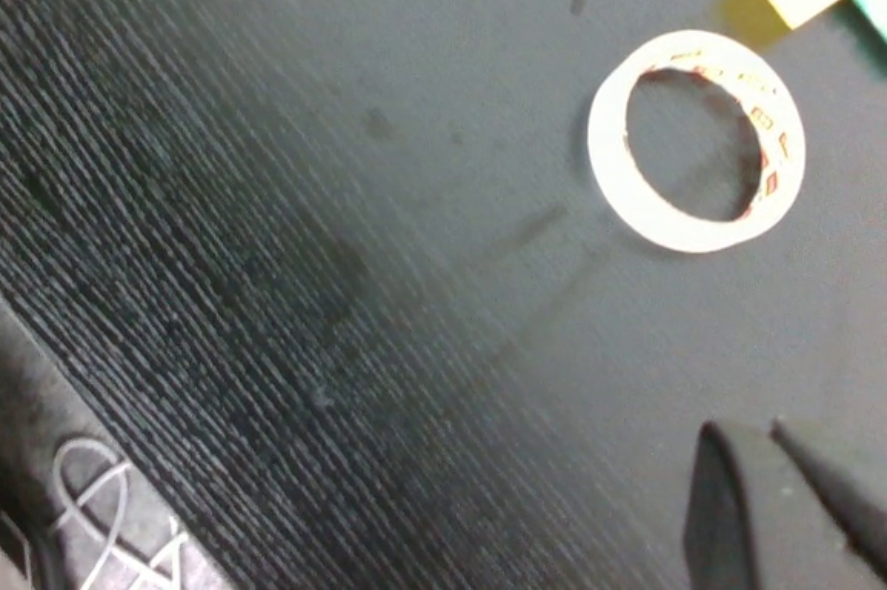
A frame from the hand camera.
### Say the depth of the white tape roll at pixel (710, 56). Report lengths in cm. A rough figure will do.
42 centimetres.

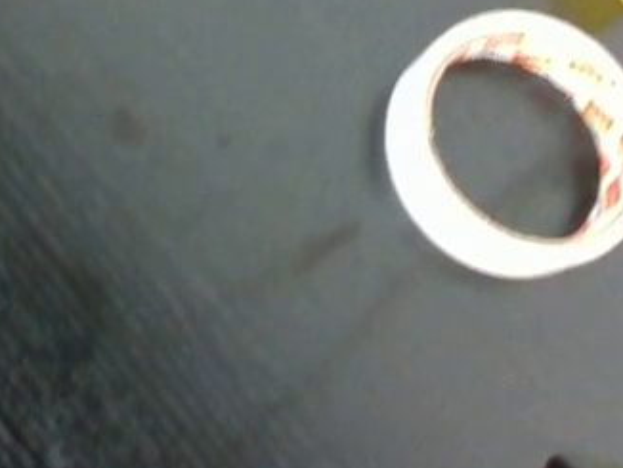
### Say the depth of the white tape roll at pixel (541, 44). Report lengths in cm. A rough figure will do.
43 centimetres.

